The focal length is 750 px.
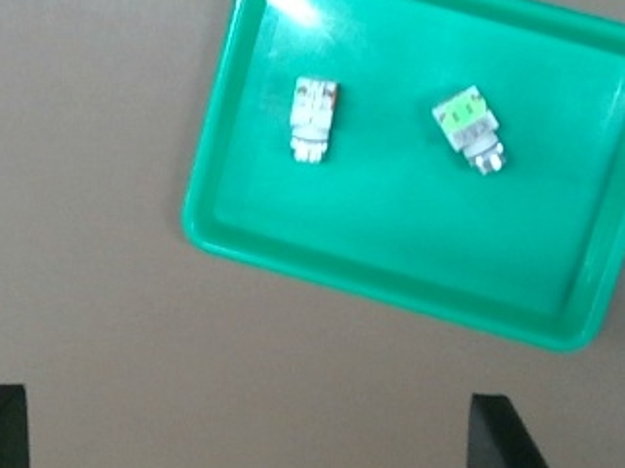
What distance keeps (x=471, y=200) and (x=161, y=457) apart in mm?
347

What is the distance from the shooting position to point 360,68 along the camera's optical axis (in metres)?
0.582

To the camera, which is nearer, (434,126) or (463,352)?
(434,126)

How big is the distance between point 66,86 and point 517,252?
1.279 feet

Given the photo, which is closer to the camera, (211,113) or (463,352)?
(211,113)

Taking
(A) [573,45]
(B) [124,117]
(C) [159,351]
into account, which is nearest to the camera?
(A) [573,45]

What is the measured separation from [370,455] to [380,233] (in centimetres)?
19.3

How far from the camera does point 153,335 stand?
2.124ft

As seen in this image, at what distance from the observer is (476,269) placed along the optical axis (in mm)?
615

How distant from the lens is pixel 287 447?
663 mm

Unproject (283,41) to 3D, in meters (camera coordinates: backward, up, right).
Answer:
(-0.580, 0.152, -0.023)

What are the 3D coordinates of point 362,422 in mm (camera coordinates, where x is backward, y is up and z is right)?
(-653, -157, 42)

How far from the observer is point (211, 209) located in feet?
2.014

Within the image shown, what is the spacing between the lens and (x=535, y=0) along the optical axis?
54.0 cm

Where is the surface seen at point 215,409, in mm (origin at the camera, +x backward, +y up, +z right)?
(-659, -148, -83)

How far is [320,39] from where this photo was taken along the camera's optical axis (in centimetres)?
57.9

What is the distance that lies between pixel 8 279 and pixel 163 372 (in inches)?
6.10

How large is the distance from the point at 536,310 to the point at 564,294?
25 millimetres

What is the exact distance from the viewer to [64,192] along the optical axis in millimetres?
622

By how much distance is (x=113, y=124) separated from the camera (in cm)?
60.6

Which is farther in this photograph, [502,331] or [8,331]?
[8,331]

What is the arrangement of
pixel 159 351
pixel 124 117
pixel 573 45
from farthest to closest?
1. pixel 159 351
2. pixel 124 117
3. pixel 573 45

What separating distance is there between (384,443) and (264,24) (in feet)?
1.193
